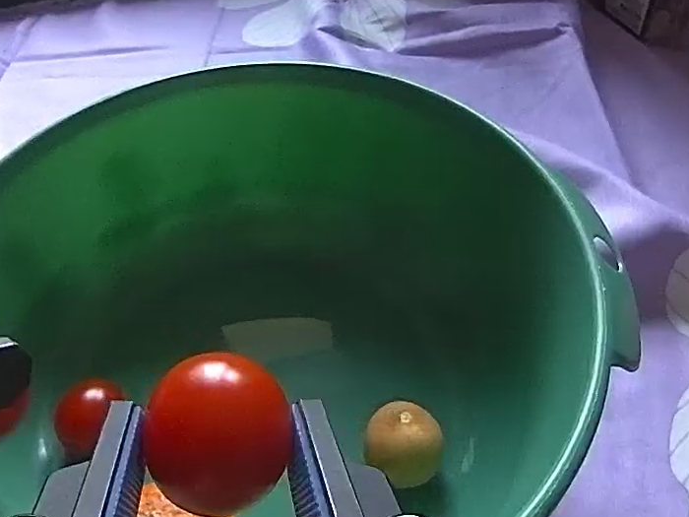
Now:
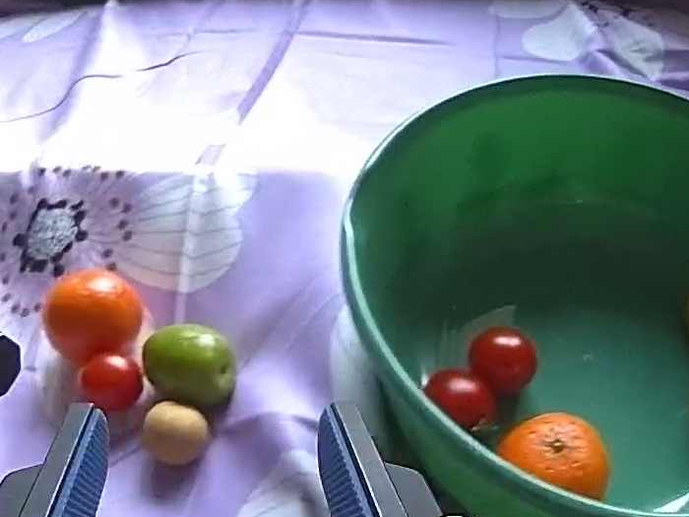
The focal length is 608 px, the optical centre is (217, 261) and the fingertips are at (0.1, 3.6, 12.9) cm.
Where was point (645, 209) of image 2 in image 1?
[346, 206]
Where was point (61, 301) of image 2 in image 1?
out of view
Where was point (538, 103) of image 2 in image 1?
[177, 107]
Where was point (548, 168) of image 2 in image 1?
[208, 178]
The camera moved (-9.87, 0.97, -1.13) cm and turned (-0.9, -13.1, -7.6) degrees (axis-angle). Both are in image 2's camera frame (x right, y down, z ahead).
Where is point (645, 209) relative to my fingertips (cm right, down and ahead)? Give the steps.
In image 1: (346, 206)
Lens distortion: too large to triangulate
Estimated depth ≈ 23.6 cm
Right of the camera ≈ 20.3 cm
Down from the camera ≈ -2.5 cm
Offset = (right, down, depth) − fingertips = (20.3, -2.5, 23.6) − (0.1, 3.6, 12.9) = (20.2, -6.1, 10.7) cm
If I closed now, would that point be between the fingertips? no
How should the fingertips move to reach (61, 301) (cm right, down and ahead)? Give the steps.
In image 1: out of view, so can't triangulate
Estimated depth ≈ 26.5 cm
Right of the camera ≈ -7.0 cm
Down from the camera ≈ 1.8 cm
Offset = (right, down, depth) − fingertips = (-7.0, 1.8, 26.5) − (0.1, 3.6, 12.9) = (-7.1, -1.8, 13.6) cm
If I closed now, would that point be between the fingertips? no
